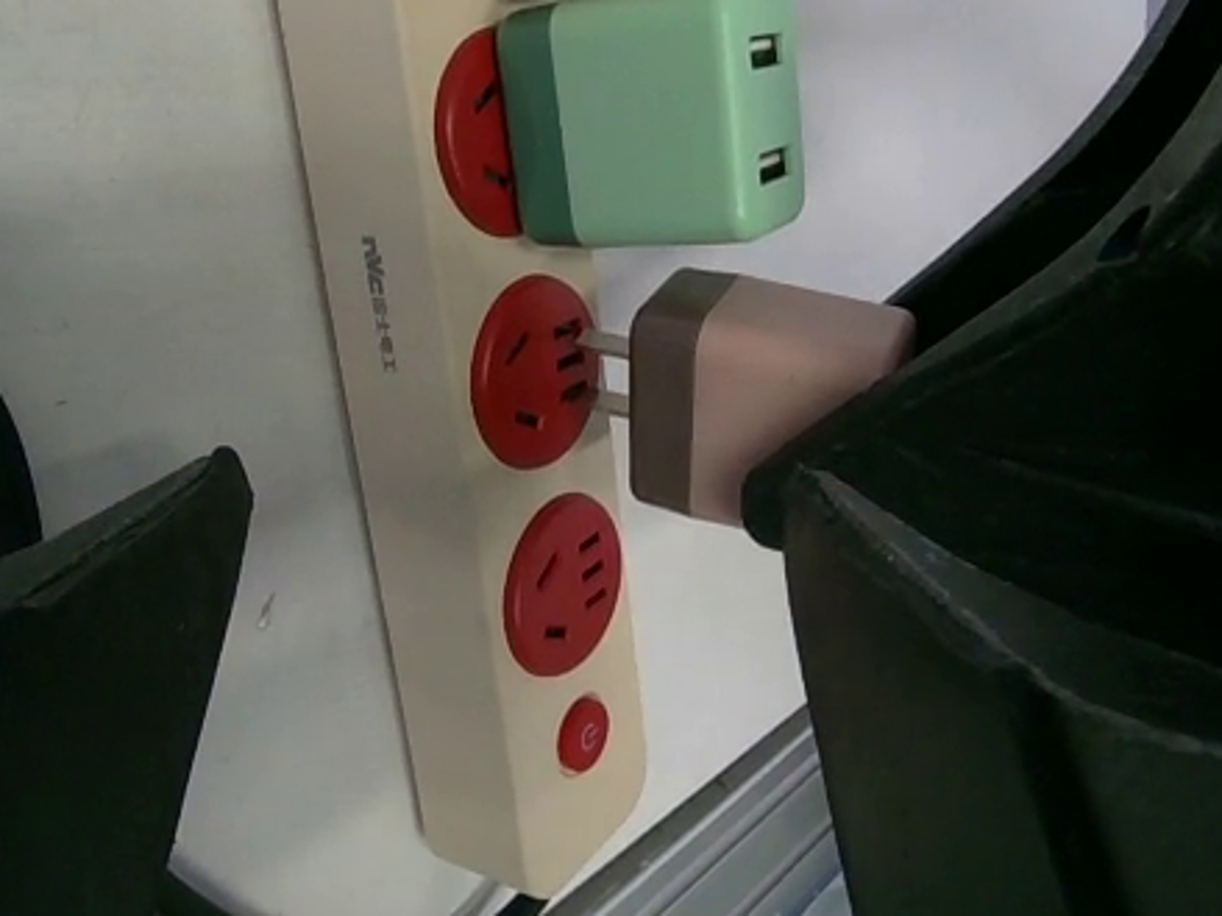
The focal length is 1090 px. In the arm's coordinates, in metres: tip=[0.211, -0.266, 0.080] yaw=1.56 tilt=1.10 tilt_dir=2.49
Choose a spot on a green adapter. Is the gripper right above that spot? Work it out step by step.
Green adapter: pixel (658, 115)
Where the gripper would land: (234, 432)
Offset right in the image ≈ 0.034 m
Offset up in the image ≈ 0.054 m
Image right, in the arm's axes = (cos(yaw), sin(yaw)) = (cos(1.56), sin(1.56)) = (0.011, 1.000)
Image up, in the arm's axes = (-sin(yaw), cos(yaw)) = (-1.000, 0.011)
Move = offset right × image right + offset up × image up = 0.034 × (0.011, 1.000) + 0.054 × (-1.000, 0.011) = (-0.054, 0.035) m
Target = tip + move = (0.211, -0.266) + (-0.054, 0.035) = (0.157, -0.231) m
Length of the move = √((-0.054)² + 0.035²) = 0.064 m
Lined up (within 0.02 m)? 0.064 ≥ 0.02, so no
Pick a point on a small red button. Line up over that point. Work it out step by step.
Small red button: pixel (580, 736)
Where the gripper would land: (234, 432)
Offset right in the image ≈ 0.061 m
Offset up in the image ≈ -0.067 m
Image right, in the arm's axes = (cos(yaw), sin(yaw)) = (cos(1.56), sin(1.56)) = (0.011, 1.000)
Image up, in the arm's axes = (-sin(yaw), cos(yaw)) = (-1.000, 0.011)
Move = offset right × image right + offset up × image up = 0.061 × (0.011, 1.000) + (-0.067) × (-1.000, 0.011) = (0.068, 0.060) m
Target = tip + move = (0.211, -0.266) + (0.068, 0.060) = (0.279, -0.206) m
Length of the move = √(0.068² + 0.060²) = 0.091 m
Lined up already (within 0.02 m)? 0.091 ≥ 0.02, so no
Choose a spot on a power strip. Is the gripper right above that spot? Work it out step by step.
Power strip: pixel (399, 268)
Where the gripper would land: (234, 432)
Offset right in the image ≈ 0.018 m
Offset up in the image ≈ 0.029 m
Image right, in the arm's axes = (cos(yaw), sin(yaw)) = (cos(1.56), sin(1.56)) = (0.011, 1.000)
Image up, in the arm's axes = (-sin(yaw), cos(yaw)) = (-1.000, 0.011)
Move = offset right × image right + offset up × image up = 0.018 × (0.011, 1.000) + 0.029 × (-1.000, 0.011) = (-0.029, 0.018) m
Target = tip + move = (0.211, -0.266) + (-0.029, 0.018) = (0.182, -0.248) m
Length of the move = √((-0.029)² + 0.018²) = 0.034 m
Lined up (within 0.02 m)? 0.034 ≥ 0.02, so no
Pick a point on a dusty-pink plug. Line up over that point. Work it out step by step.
Dusty-pink plug: pixel (741, 393)
Where the gripper would land: (234, 432)
Offset right in the image ≈ 0.050 m
Offset up in the image ≈ 0.010 m
Image right, in the arm's axes = (cos(yaw), sin(yaw)) = (cos(1.56), sin(1.56)) = (0.011, 1.000)
Image up, in the arm's axes = (-sin(yaw), cos(yaw)) = (-1.000, 0.011)
Move = offset right × image right + offset up × image up = 0.050 × (0.011, 1.000) + 0.010 × (-1.000, 0.011) = (-0.009, 0.050) m
Target = tip + move = (0.211, -0.266) + (-0.009, 0.050) = (0.202, -0.216) m
Length of the move = √((-0.009)² + 0.050²) = 0.051 m
Lined up already (within 0.02 m)? 0.051 ≥ 0.02, so no
